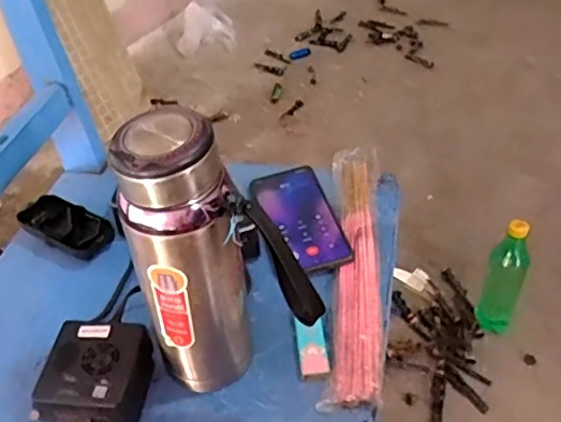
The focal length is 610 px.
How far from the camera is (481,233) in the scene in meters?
1.173

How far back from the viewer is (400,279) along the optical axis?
1.111 metres

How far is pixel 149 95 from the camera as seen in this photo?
1.497 m

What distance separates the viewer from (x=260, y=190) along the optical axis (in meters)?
0.683

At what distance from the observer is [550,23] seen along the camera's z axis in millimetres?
1325

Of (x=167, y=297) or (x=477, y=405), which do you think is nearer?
(x=167, y=297)

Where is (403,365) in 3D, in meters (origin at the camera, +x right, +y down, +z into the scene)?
(0.199, 0.249, 0.981)

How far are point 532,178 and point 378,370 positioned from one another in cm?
85.8

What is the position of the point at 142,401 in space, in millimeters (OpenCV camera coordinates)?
(-113, 155, 496)

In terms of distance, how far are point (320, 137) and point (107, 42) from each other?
0.524 meters

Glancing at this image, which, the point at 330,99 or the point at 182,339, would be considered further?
the point at 330,99

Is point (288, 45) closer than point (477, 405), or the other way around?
point (477, 405)

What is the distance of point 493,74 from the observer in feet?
4.478

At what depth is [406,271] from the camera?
3.667 feet

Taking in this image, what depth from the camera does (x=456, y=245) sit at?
1.176m

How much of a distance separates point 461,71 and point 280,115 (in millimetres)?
439

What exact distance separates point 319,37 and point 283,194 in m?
1.084

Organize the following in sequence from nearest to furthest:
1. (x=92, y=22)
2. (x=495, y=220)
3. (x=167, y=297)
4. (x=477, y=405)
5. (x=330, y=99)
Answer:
(x=167, y=297) → (x=477, y=405) → (x=495, y=220) → (x=92, y=22) → (x=330, y=99)

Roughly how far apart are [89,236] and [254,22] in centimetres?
122.8

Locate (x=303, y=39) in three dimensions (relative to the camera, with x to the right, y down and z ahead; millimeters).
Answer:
(61, -468, 1661)

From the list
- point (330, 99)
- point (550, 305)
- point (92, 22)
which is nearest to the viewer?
point (550, 305)

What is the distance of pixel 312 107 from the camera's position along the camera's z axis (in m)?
1.468

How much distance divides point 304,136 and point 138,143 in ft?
3.449
